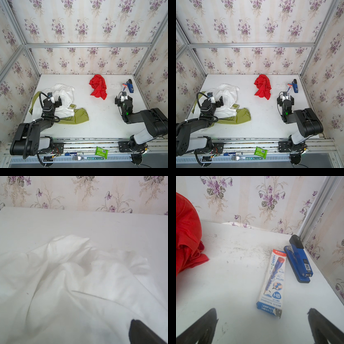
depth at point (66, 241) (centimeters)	29.8
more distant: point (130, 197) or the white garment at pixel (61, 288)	point (130, 197)
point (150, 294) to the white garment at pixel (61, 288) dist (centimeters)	10.9
